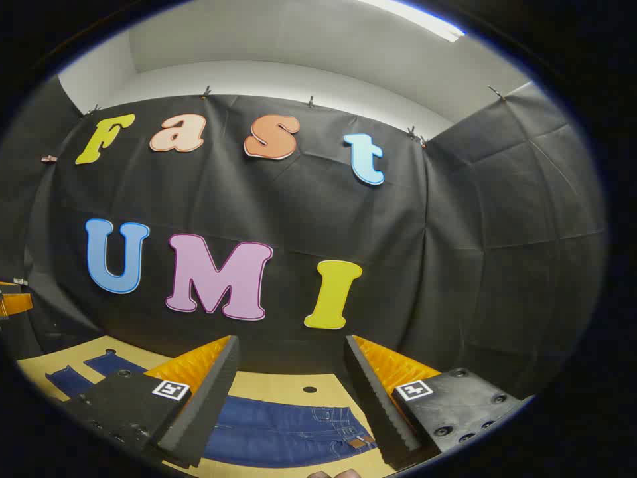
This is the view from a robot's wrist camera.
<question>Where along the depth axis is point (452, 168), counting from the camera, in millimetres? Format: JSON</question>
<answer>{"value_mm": 788}</answer>
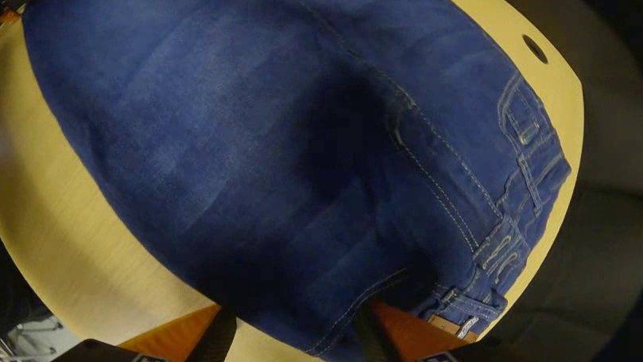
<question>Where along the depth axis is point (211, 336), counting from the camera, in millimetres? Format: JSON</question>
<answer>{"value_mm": 87}</answer>
